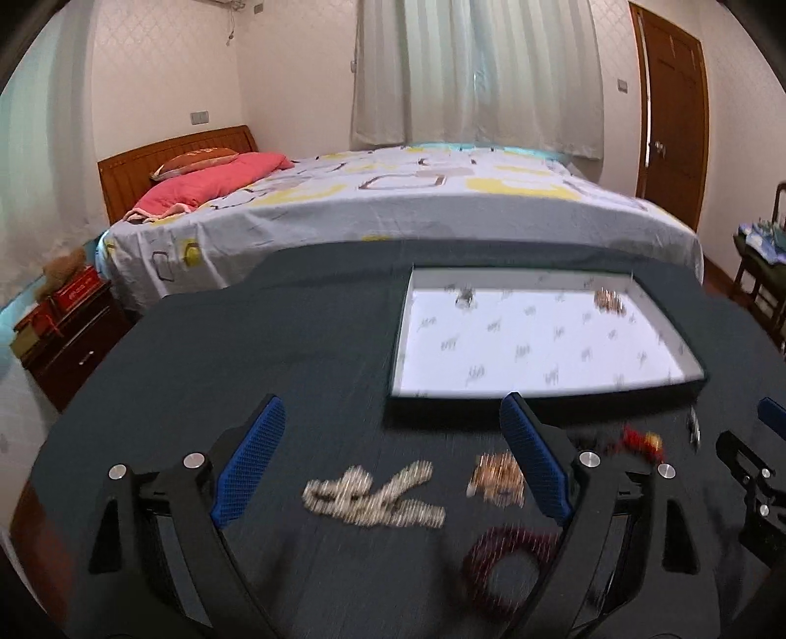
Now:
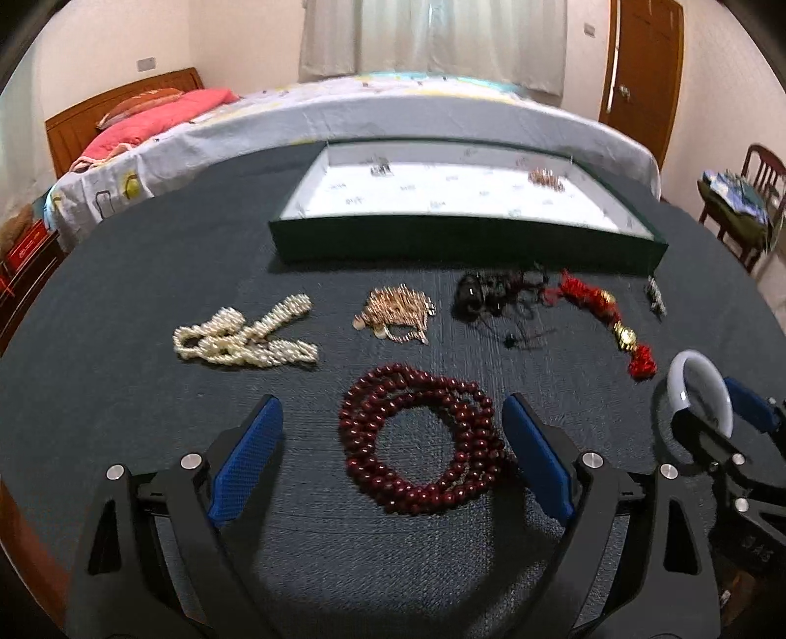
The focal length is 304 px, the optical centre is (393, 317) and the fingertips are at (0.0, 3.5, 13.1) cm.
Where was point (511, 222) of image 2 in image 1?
[589, 396]
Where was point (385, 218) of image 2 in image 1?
[490, 400]
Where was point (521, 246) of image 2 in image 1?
[594, 407]
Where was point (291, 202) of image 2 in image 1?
[397, 358]
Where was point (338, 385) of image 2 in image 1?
[457, 542]
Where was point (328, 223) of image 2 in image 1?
[441, 400]
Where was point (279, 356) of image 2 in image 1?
[409, 519]
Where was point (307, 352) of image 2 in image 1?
[434, 515]
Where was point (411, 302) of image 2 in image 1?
[511, 471]
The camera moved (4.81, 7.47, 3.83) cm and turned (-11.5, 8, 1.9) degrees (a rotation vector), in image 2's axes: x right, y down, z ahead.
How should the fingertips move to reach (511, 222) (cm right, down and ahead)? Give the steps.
Same point in image 1: (589, 396)
Lens distortion: too large to triangulate
Depth ≈ 18.1 cm
Right of the camera ≈ 7.7 cm
Down from the camera ≈ -6.2 cm
Offset = (right, down, depth) − fingertips = (7.7, -6.2, 18.1) − (0.0, 3.5, 13.1) = (7.7, -9.7, 5.0) cm
Between the fingers? no
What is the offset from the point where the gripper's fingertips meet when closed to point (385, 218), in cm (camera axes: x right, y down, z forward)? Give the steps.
Same point in image 1: (490, 400)
Lens distortion: too large to triangulate
Depth ≈ 18.2 cm
Right of the camera ≈ -0.5 cm
Down from the camera ≈ -6.2 cm
Offset = (right, down, depth) − fingertips = (-0.5, -6.2, 18.2) − (0.0, 3.5, 13.1) = (-0.5, -9.7, 5.1) cm
Between the fingers? no
